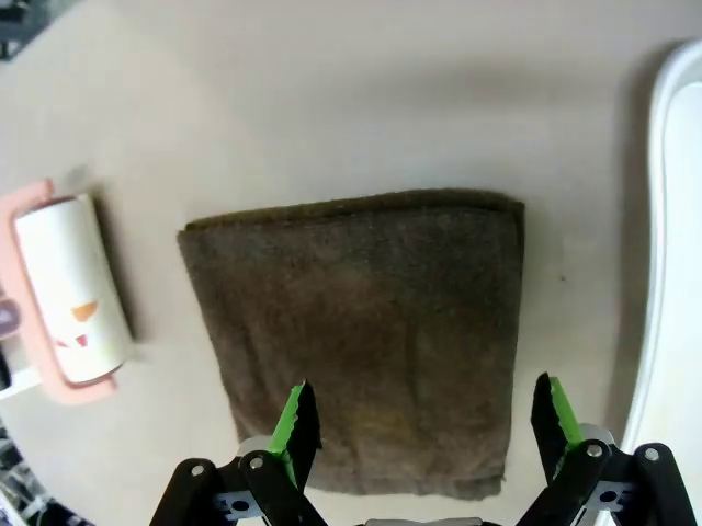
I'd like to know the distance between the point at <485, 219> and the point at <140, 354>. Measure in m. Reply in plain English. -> About 0.230 m apart.
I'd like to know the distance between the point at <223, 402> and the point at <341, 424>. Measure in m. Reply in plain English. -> About 0.083 m apart.
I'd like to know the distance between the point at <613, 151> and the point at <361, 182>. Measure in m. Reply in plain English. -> About 0.108 m apart.
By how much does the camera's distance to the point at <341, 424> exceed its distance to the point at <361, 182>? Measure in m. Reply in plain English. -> Close to 0.032 m.
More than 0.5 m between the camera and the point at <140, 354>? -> No.
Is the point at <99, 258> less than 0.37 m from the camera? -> Yes.
